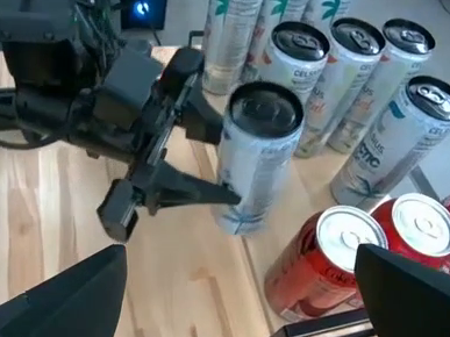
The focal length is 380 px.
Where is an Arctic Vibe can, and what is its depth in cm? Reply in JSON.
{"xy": [419, 120], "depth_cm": 31.3}
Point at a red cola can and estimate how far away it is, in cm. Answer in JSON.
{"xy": [311, 278], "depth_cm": 27.9}
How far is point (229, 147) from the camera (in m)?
0.280
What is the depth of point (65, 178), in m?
0.566
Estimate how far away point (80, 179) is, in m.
0.569
